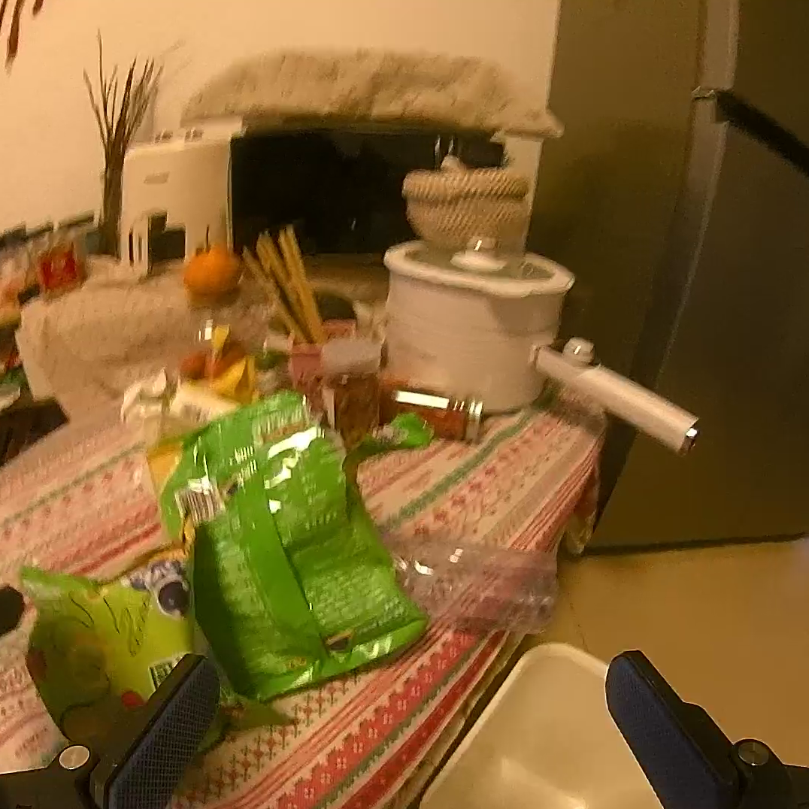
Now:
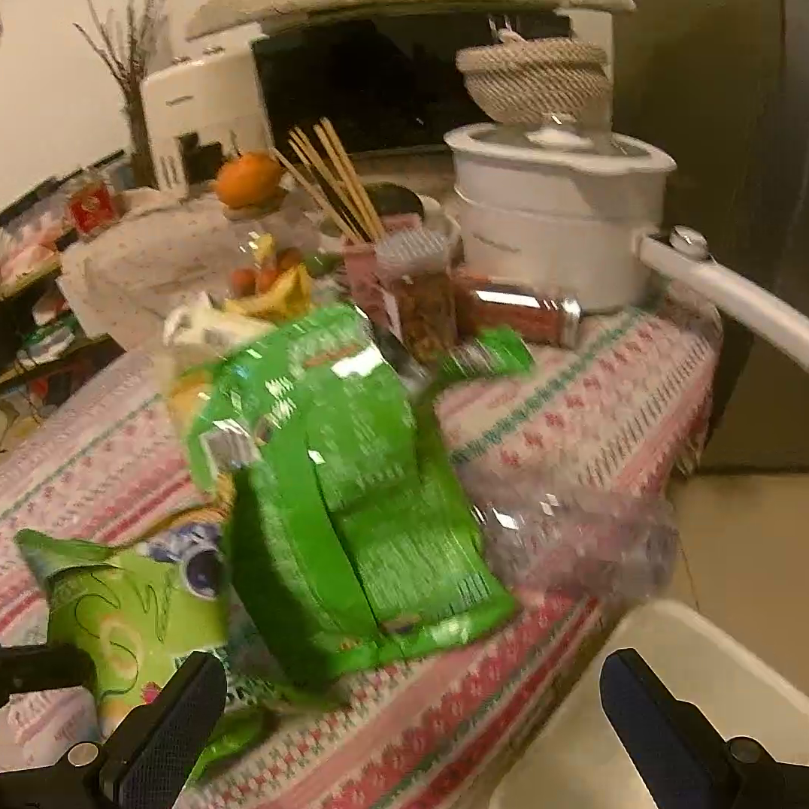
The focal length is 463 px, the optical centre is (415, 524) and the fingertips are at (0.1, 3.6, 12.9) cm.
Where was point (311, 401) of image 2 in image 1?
[269, 464]
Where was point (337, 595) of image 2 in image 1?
[290, 615]
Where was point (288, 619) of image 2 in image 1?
[240, 640]
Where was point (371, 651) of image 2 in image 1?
[314, 668]
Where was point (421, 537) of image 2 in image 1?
[352, 571]
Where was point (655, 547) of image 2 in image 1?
[542, 590]
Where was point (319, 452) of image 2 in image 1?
[276, 501]
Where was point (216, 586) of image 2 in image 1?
[183, 609]
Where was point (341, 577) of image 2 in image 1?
[293, 600]
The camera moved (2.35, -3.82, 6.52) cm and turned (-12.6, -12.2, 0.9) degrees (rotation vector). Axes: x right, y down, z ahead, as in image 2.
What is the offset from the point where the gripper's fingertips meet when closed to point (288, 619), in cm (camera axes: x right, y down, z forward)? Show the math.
In image 1: (240, 640)
Lens distortion: small
Without the rotation = (240, 640) rotated by (12.6, 12.2, -0.9) degrees = (350, 534)
Parallax in y = 534 - 619 = -85 px
Pixels from centre = 534 - 524 = 10 px
Depth = (focal length · move down - pixels from centre · move ahead) / parallax = (463 · (-3.82) - 10 · 6.52) / (-85) = (-1768.66 - 65.2) / (-85) = -1833.86 / (-85) = 21.6 cm
Right of the camera ≈ -6.2 cm
Down from the camera ≈ 4.6 cm
Offset = (right, down, depth) - fingertips = (-6.2, 4.6, 21.6) - (0.1, 3.6, 12.9) = (-6.3, 1.0, 8.7) cm
Would closing now pinch that exact spot? no
